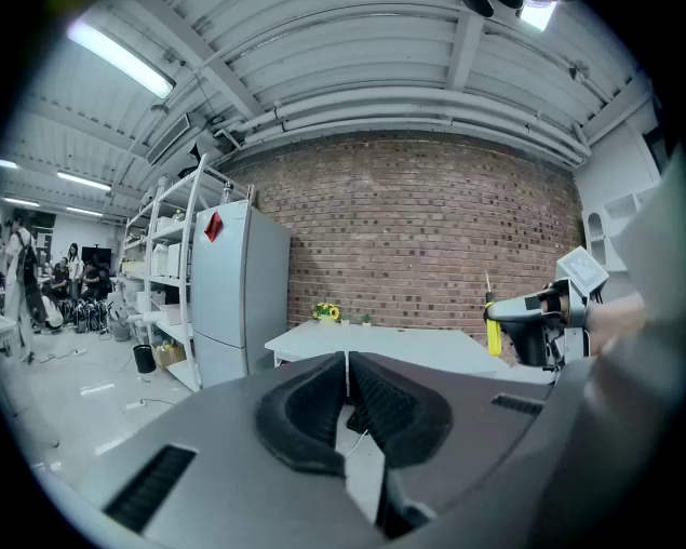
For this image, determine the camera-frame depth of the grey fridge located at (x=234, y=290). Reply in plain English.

The depth of the grey fridge located at (x=234, y=290) is 79 centimeters.

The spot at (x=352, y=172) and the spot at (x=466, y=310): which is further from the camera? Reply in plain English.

Between the spot at (x=352, y=172) and the spot at (x=466, y=310), the more distant from the lens is the spot at (x=352, y=172).

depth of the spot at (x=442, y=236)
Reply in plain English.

The camera is separated from the spot at (x=442, y=236) by 113 centimeters.

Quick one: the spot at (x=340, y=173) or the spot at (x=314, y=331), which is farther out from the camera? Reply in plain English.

Of the spot at (x=314, y=331) and the spot at (x=340, y=173), the one farther from the camera is the spot at (x=340, y=173).

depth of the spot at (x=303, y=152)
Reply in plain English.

In camera coordinates, the spot at (x=303, y=152) has a depth of 141 centimeters.

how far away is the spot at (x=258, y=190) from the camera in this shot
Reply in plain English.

The z-distance from the camera to the spot at (x=258, y=190) is 150 centimeters.

